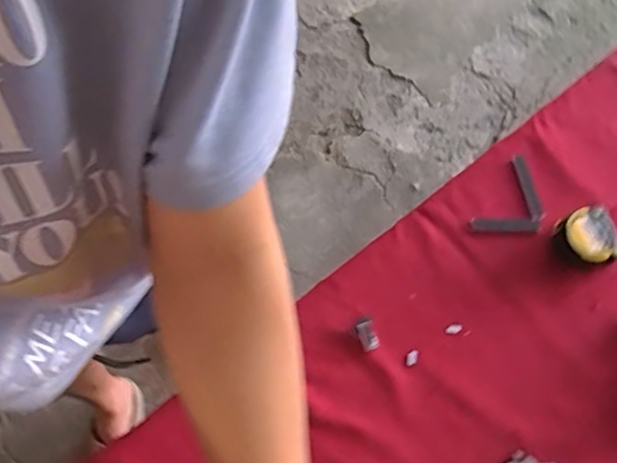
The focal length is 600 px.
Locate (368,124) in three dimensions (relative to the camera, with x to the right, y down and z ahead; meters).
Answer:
(0.158, -0.283, 1.592)

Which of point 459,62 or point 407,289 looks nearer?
point 407,289

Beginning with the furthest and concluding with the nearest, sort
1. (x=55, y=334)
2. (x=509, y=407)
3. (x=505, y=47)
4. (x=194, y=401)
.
(x=505, y=47), (x=509, y=407), (x=55, y=334), (x=194, y=401)

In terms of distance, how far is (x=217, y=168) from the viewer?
11.72 inches

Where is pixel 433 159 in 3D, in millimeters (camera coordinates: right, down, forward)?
(323, -185, 1556)

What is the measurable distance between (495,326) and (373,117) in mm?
1003

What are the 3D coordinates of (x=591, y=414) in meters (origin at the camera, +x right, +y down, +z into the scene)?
(0.313, 0.202, 0.665)

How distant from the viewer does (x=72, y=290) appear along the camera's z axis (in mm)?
381

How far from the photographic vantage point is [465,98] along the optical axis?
164.1 cm

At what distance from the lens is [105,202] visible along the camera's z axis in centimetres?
34.3

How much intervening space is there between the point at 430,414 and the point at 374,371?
7.5cm

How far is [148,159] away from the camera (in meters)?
0.291

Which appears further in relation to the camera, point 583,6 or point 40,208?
point 583,6

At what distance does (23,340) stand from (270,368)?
22.9 centimetres

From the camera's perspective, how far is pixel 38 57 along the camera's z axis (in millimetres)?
228

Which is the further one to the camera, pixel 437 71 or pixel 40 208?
pixel 437 71

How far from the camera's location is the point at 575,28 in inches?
67.91

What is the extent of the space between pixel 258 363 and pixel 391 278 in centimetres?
37.2

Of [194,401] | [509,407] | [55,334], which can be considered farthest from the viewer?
[509,407]

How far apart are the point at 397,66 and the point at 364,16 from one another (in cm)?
18.3

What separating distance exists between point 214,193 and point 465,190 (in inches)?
20.09

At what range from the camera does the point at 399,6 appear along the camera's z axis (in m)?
1.707

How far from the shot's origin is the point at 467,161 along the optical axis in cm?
157.0
